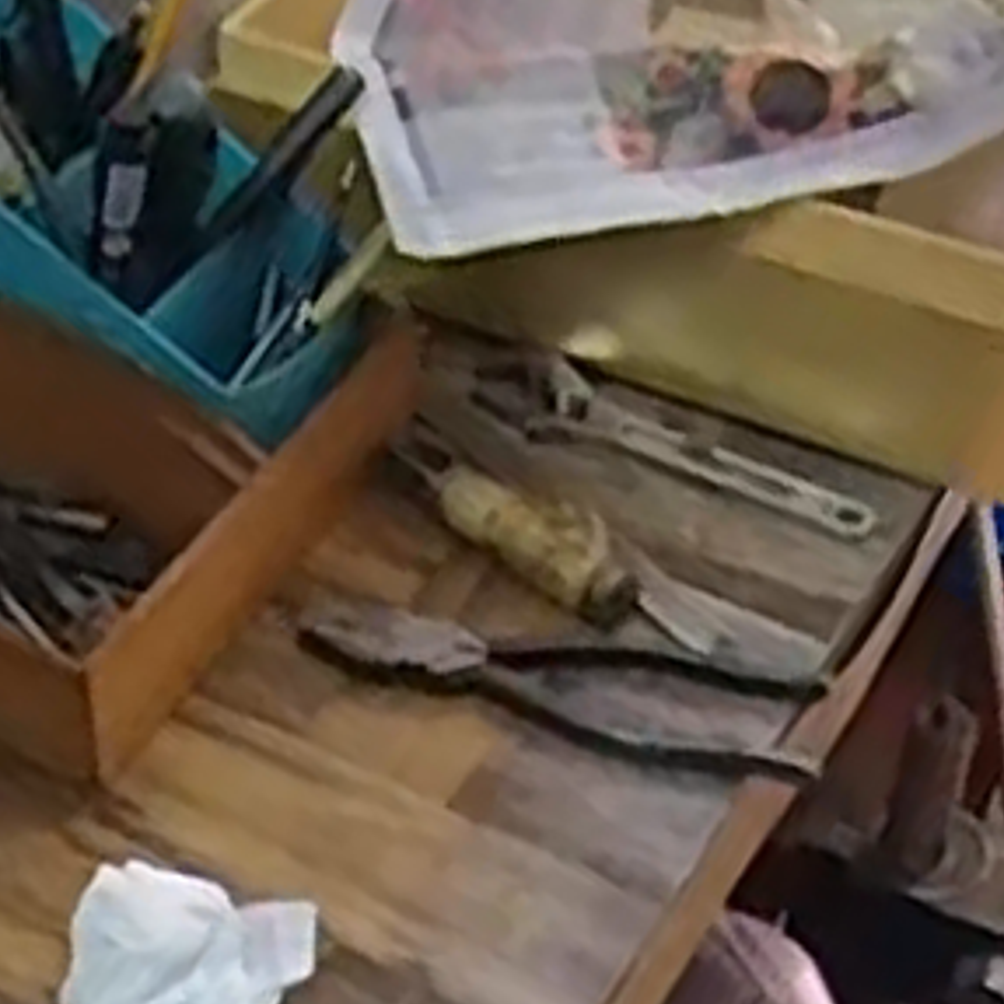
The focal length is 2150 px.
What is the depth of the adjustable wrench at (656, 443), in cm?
72.8
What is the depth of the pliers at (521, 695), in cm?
64.6
